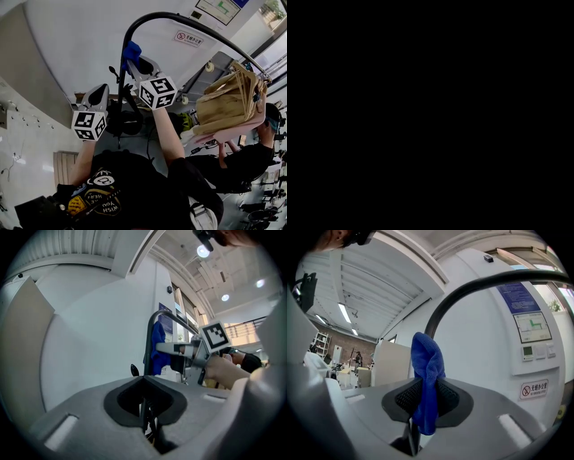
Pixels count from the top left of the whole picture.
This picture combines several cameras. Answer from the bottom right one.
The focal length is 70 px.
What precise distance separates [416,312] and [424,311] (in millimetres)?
295

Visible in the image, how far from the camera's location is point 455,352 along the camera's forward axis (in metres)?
0.560

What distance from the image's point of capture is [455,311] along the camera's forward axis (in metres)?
0.661

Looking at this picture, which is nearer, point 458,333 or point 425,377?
point 425,377

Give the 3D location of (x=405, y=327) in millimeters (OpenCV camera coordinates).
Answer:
(-573, -385, 1478)

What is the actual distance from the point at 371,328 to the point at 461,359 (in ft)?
13.547

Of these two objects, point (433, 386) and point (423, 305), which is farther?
point (423, 305)

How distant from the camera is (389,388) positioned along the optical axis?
2.47 inches

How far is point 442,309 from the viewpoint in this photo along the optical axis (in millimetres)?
133

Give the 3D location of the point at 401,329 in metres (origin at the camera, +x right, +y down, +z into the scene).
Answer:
(-0.737, -0.370, 1.624)

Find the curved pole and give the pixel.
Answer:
(475, 286)

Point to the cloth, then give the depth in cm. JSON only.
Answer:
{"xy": [426, 365], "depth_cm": 10.1}

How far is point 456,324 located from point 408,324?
1.105 meters

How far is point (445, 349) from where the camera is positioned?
640mm

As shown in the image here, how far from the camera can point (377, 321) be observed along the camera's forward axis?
2.207m

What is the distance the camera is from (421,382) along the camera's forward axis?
91mm

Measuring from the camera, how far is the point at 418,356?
0.108 m

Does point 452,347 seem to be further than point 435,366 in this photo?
Yes

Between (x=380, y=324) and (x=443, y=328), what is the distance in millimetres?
2923
